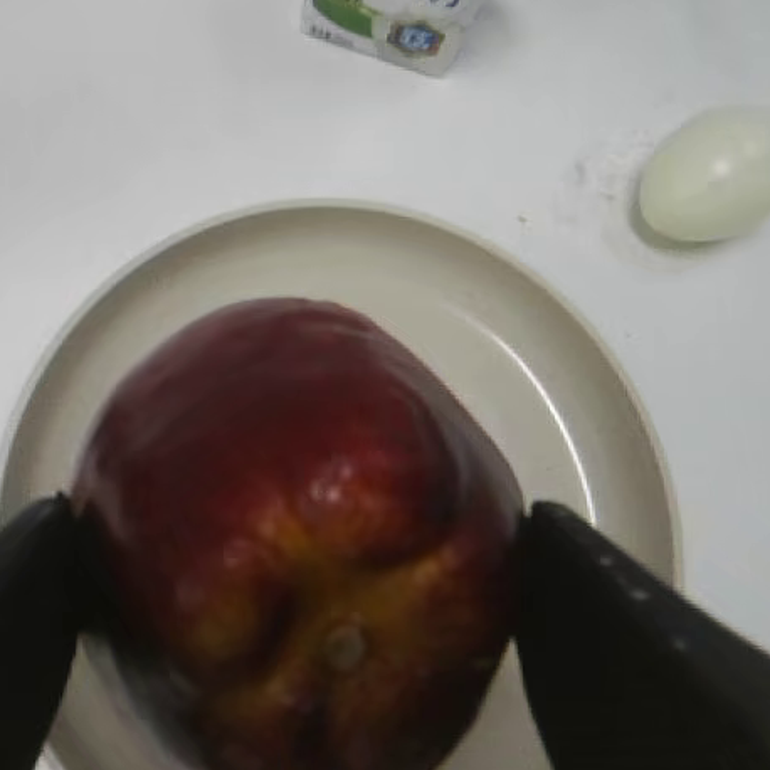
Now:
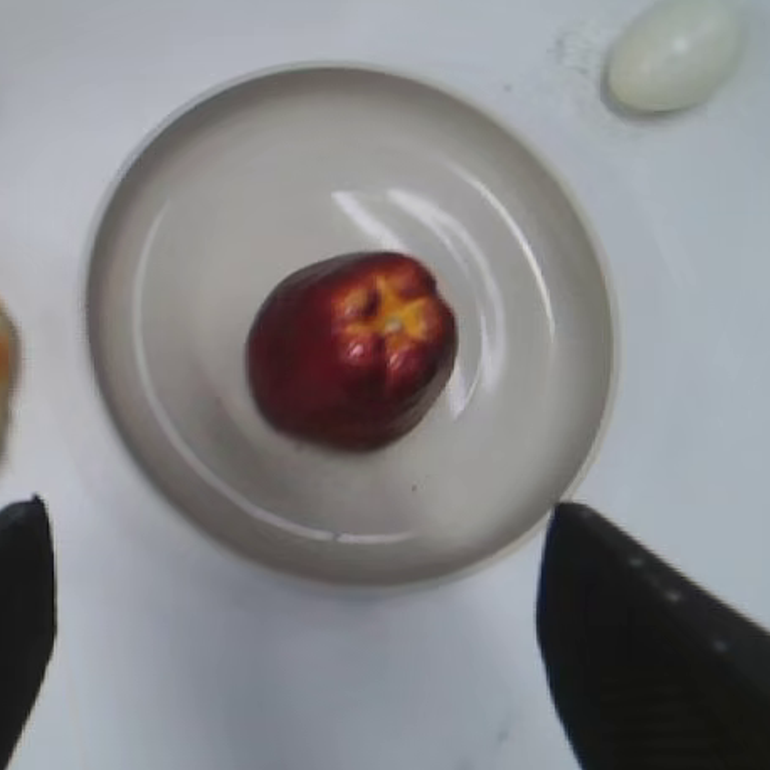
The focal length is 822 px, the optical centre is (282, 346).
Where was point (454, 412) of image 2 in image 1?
hidden
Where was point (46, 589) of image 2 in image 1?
on the gripper
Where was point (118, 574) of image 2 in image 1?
out of view
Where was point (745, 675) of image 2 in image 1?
on the gripper
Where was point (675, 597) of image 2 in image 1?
on the gripper
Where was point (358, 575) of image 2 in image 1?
out of view
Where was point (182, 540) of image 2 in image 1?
out of view
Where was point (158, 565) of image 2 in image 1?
out of view
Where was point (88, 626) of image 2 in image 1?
out of view
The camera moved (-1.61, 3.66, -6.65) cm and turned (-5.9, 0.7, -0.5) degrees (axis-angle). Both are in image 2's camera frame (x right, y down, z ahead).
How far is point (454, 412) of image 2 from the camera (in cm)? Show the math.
In image 1: hidden, so can't triangulate
Estimated depth ≈ 32.9 cm
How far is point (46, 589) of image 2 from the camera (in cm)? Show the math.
In image 1: it moves with the camera, so can't triangulate
Estimated depth ≈ 11.5 cm
